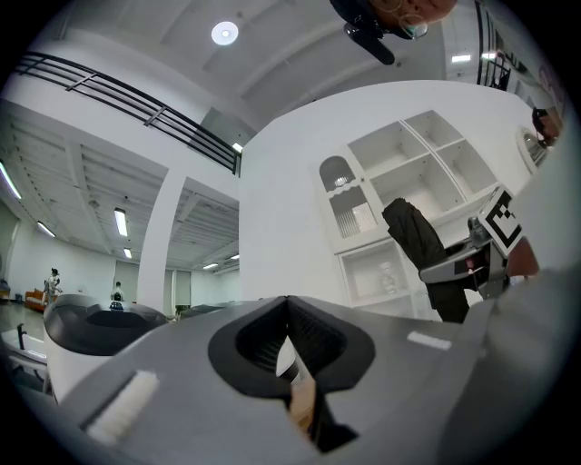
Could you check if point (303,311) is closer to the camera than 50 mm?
no
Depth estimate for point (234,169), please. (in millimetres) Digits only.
2259
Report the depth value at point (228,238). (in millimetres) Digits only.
3507
